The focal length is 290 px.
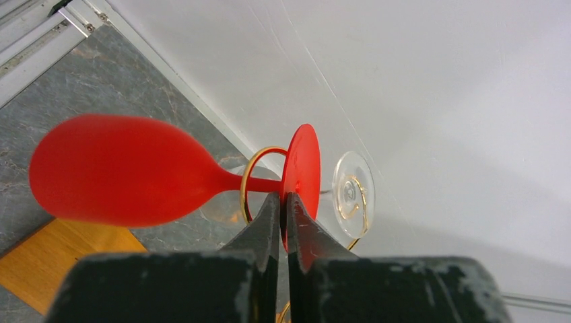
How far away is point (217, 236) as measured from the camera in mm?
537

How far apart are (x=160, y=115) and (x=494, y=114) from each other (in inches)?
19.88

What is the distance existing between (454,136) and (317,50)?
25.7cm

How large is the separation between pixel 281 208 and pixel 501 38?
35.4 centimetres

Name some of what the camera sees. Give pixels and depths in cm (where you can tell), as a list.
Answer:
- clear glass (352, 192)
- bowl (121, 179): 14.9 cm

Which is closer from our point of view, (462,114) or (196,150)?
(196,150)

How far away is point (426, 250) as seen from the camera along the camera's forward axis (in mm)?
808

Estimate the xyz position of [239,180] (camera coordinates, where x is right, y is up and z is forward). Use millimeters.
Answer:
(-29, -10, 165)

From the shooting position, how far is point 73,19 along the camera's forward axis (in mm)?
395

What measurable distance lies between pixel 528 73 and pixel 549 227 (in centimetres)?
39.4

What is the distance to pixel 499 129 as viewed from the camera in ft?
1.399

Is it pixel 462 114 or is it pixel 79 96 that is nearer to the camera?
pixel 79 96

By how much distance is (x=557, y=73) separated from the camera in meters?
0.342

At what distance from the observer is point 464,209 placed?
1.987ft

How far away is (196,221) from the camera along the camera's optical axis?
1.652 ft

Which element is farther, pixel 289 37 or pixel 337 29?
pixel 289 37

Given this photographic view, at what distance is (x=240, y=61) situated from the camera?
45.9 cm

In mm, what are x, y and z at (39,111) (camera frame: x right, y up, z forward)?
(-302, 62, 346)
